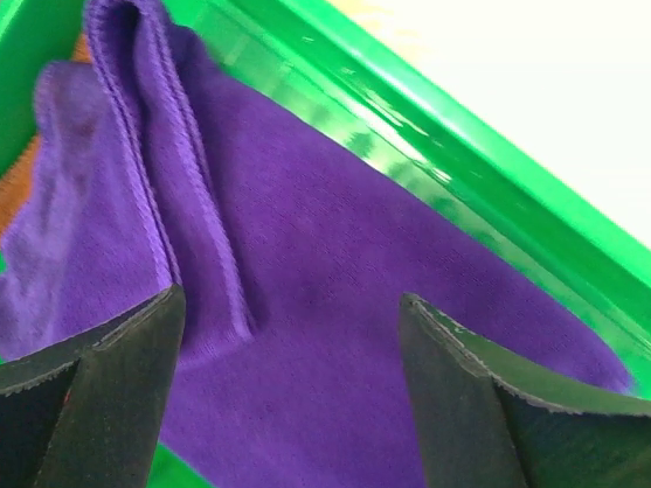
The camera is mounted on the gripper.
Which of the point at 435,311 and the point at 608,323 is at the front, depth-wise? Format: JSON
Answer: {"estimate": "point at 435,311"}
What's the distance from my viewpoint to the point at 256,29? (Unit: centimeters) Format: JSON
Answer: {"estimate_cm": 23.5}
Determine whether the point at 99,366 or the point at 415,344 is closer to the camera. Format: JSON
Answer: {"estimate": "point at 99,366"}
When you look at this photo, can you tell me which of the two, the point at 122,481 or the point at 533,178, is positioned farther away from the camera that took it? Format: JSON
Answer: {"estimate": "point at 533,178"}
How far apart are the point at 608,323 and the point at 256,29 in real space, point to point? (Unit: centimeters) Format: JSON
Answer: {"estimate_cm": 23.0}
